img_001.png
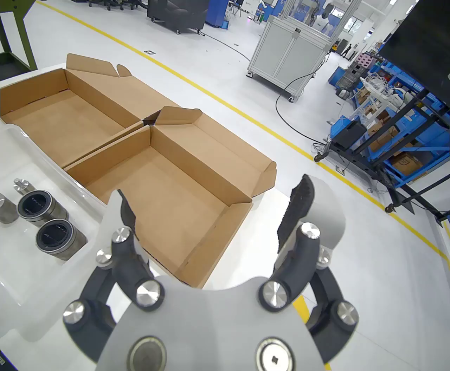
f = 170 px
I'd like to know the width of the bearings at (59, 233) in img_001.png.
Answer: around 2.6 inches
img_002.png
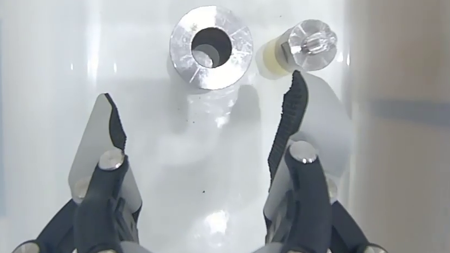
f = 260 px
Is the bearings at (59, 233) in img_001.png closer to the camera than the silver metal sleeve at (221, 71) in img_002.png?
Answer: no
